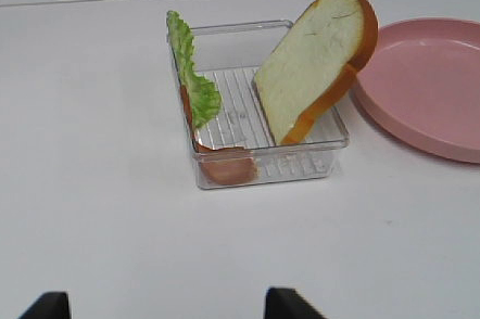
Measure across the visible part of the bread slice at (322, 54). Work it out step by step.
Physical size ≈ 13.5 cm
Edge pixels: (268, 123), (365, 0)
Apparent size = √((365 − 268)² + (123 − 0)²) = 157 px
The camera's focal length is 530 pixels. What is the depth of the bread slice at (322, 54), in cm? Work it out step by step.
Depth = focal length × physical size / apparent size = 530 × 13.5 / 157 = 45.6 cm
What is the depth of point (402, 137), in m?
0.51
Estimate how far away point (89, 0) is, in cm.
70.1
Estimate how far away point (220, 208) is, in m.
0.47
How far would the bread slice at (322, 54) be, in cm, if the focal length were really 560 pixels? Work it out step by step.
Depth = focal length × physical size / apparent size = 560 × 13.5 / 157 = 48.2 cm
